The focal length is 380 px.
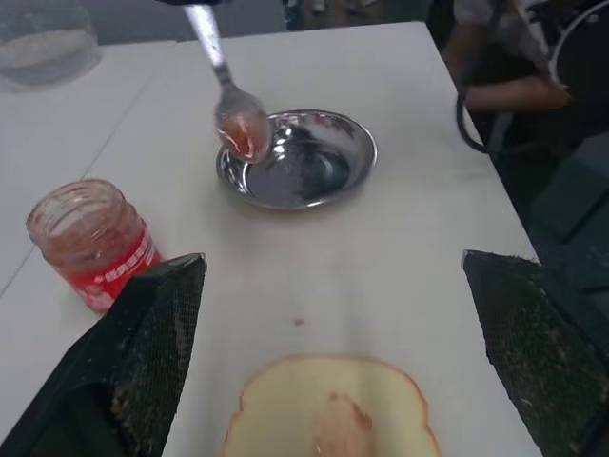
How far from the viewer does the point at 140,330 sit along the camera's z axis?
0.06 m

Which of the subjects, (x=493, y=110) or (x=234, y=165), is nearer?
(x=234, y=165)

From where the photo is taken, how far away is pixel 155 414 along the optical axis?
2.61 inches

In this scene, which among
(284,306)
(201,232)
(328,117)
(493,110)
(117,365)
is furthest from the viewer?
(493,110)

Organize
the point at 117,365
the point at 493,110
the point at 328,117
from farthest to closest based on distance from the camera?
1. the point at 493,110
2. the point at 328,117
3. the point at 117,365

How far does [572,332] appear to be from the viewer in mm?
61

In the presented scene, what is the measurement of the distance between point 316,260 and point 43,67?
0.51m

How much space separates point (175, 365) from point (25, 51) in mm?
610

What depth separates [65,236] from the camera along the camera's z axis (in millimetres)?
203

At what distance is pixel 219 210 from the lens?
0.32 m

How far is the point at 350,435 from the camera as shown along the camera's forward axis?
0.19 meters

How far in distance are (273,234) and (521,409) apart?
23.3cm

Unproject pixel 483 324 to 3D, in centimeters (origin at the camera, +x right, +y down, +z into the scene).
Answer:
(4.3, 2.2, 9.0)

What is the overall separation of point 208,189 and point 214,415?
7.76 inches

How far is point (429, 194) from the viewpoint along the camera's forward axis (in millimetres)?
311

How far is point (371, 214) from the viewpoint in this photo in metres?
0.30

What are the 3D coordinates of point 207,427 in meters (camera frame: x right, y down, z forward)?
(-0.051, 0.105, 0.202)

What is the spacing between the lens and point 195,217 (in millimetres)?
317

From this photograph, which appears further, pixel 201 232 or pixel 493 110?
pixel 493 110

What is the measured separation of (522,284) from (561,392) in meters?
0.02

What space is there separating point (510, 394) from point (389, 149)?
302mm

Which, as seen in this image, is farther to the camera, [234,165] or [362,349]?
[234,165]

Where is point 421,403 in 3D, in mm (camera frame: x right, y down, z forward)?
(61, 89, 195)
